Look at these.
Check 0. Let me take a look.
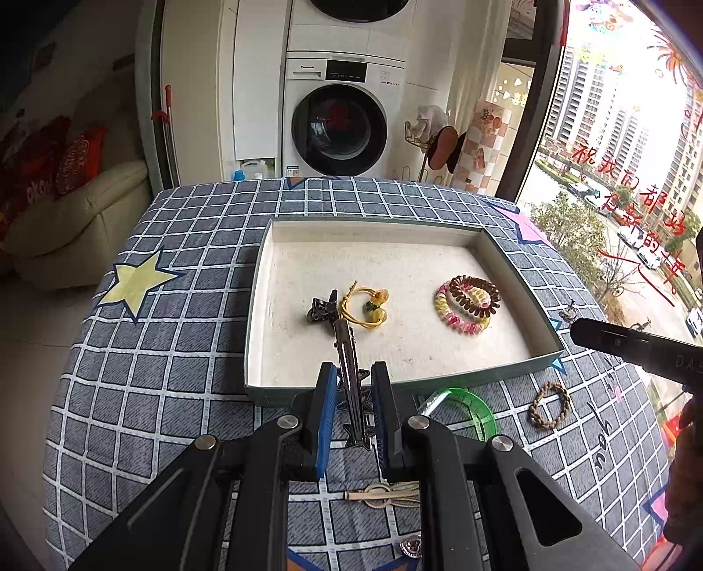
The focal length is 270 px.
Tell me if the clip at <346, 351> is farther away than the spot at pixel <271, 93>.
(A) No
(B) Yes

A

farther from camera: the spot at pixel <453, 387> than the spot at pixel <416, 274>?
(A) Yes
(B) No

B

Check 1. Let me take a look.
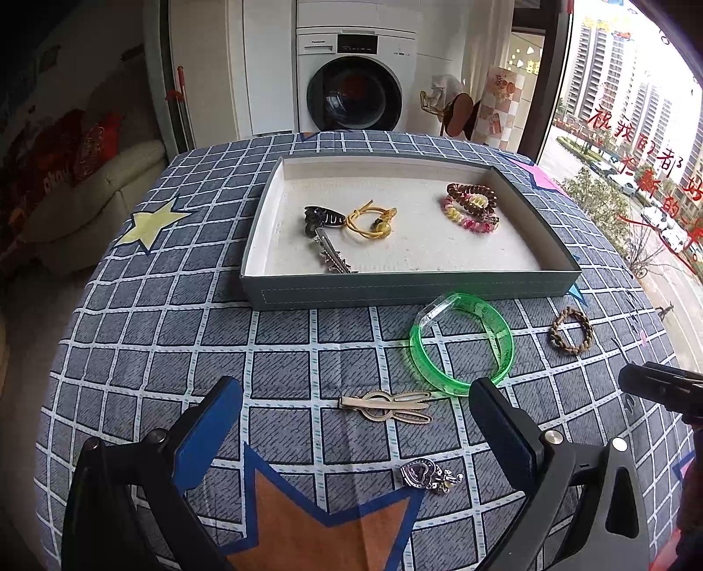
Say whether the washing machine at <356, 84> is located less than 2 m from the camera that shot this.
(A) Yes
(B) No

A

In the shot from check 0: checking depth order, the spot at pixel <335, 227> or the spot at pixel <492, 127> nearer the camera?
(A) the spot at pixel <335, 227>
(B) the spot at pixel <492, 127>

A

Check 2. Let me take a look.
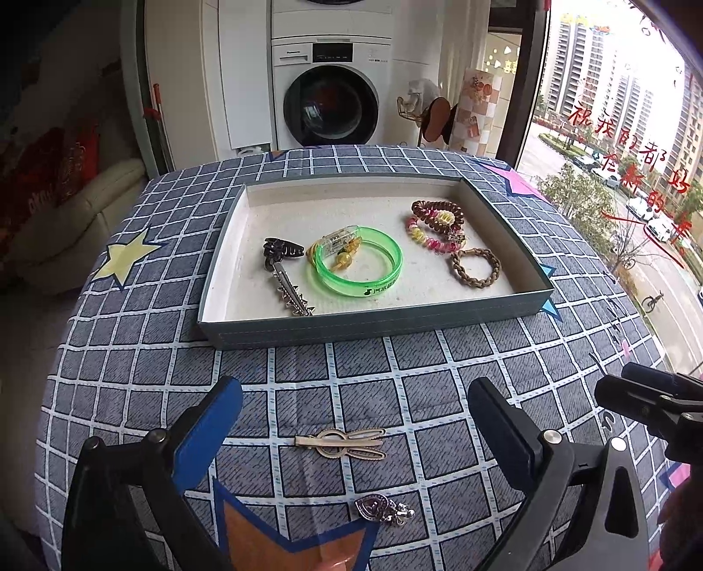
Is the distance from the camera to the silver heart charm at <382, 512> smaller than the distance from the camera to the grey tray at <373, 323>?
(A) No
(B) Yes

B

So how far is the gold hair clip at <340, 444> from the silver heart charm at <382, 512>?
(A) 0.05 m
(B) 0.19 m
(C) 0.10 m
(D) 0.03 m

A

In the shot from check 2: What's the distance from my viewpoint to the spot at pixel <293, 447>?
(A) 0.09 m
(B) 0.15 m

B

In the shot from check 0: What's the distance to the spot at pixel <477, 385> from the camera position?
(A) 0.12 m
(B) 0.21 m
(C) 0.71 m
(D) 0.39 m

B

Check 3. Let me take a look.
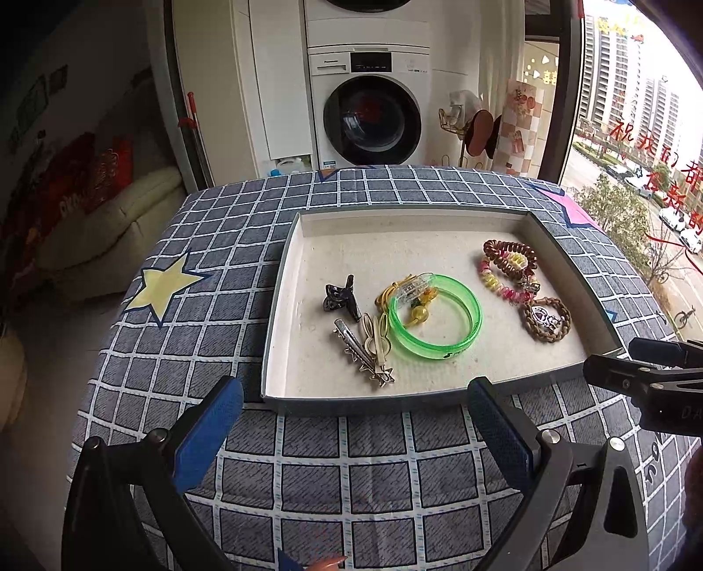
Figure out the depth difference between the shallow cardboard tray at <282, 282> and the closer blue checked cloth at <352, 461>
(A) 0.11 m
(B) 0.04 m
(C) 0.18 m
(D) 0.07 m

D

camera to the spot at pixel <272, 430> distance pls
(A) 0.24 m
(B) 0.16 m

B

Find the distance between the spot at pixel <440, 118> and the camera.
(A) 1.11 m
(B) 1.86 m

A

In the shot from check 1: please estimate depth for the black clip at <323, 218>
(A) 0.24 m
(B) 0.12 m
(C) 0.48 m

A

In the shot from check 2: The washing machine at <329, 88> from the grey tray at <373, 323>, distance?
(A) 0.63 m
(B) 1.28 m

B

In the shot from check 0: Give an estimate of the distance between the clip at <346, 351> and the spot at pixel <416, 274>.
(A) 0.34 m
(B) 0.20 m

B

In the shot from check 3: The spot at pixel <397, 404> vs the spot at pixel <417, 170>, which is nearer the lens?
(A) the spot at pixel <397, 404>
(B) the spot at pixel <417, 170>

A

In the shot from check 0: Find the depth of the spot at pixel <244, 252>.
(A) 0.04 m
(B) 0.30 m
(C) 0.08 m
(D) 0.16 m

B

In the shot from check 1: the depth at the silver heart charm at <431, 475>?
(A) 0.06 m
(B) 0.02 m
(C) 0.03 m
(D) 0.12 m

D

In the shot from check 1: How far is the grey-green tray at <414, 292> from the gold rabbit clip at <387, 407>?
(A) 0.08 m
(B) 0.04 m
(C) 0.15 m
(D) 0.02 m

A

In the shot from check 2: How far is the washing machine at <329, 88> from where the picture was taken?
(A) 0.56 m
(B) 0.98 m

B

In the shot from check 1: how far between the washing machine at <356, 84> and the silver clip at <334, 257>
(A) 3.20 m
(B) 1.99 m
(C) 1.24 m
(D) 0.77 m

C

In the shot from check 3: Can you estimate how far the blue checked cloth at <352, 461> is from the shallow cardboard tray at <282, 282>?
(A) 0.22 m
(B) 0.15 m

B

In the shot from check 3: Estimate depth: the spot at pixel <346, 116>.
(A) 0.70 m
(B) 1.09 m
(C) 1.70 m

B

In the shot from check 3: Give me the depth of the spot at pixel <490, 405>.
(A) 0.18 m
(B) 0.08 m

B

